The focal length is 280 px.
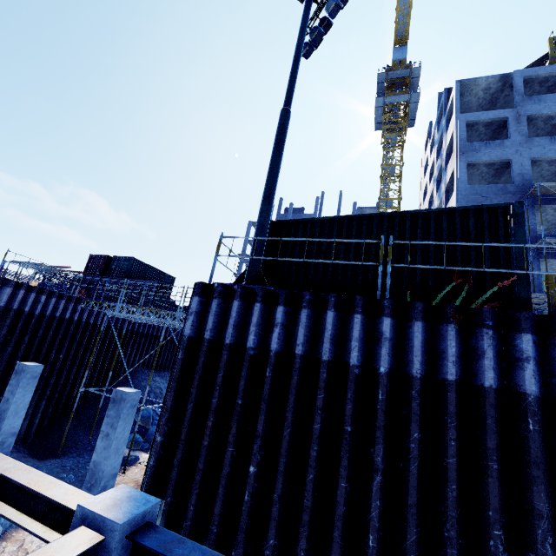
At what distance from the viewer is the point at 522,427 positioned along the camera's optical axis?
3.98 m

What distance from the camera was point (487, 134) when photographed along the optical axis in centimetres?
2422

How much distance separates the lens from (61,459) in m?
13.3

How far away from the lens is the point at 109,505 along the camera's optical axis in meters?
3.04

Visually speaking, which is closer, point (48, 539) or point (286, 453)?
point (48, 539)

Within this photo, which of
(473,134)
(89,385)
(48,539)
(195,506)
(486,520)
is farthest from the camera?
(473,134)

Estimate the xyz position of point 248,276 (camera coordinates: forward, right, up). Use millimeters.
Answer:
(6848, -738, 32)

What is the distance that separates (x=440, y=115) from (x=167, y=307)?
120ft

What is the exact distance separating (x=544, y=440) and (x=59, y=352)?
19.4 metres

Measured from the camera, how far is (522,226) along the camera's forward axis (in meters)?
5.66

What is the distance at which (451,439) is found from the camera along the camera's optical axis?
4.14 m

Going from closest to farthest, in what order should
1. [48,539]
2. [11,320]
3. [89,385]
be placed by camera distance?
[48,539], [11,320], [89,385]

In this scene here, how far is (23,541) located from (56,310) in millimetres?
10286

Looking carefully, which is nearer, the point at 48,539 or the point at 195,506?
the point at 48,539

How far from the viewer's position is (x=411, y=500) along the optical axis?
13.3 feet

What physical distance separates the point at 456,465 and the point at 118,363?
20079mm

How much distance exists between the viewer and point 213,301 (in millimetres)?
6086

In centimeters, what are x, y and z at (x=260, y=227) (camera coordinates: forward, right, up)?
(720, -46, 132)

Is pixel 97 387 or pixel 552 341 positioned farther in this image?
pixel 97 387

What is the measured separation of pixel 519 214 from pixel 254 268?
5781 millimetres

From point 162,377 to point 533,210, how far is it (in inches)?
1174

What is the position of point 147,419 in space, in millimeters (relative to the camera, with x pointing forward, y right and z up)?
(17047, -8017, -8657)

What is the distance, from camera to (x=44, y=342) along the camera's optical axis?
1443 centimetres
